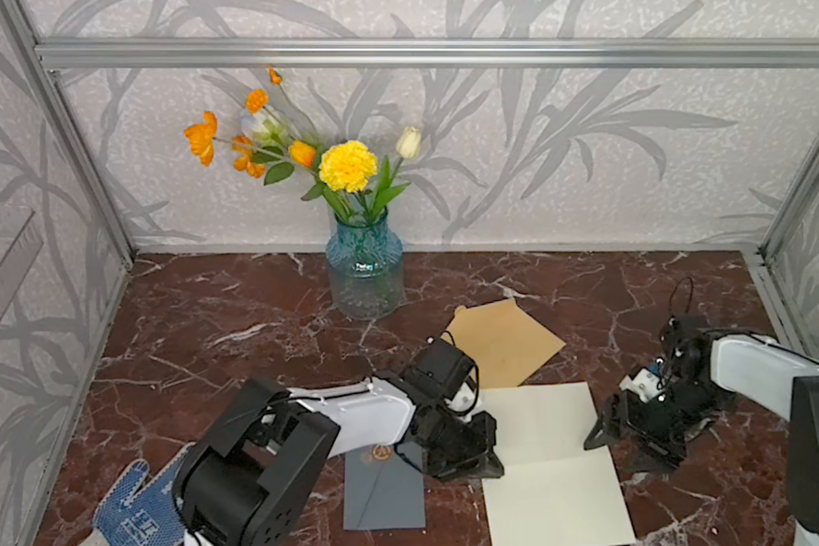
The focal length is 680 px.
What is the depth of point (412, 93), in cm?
104.3
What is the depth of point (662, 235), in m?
1.269
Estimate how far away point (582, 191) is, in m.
1.188
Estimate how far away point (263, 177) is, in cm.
101.4
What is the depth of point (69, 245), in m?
1.106
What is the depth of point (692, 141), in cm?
111.3
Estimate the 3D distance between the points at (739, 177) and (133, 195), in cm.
104.5
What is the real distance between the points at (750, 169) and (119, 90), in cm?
102.9
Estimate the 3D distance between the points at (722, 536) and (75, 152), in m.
1.106
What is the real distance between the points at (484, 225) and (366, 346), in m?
0.328
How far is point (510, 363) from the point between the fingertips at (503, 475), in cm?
19.7
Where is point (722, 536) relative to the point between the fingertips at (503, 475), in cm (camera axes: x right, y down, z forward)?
28.6, 7.0, -4.2
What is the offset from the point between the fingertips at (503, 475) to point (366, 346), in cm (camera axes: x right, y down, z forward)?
-20.3, -17.1, 15.3
